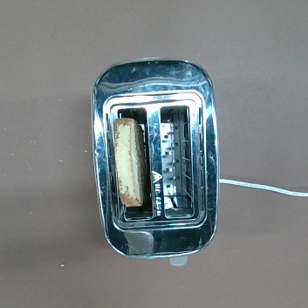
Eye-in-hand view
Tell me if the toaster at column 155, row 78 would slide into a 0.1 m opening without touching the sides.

No.

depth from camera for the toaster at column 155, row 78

About 40.1 cm from the camera.

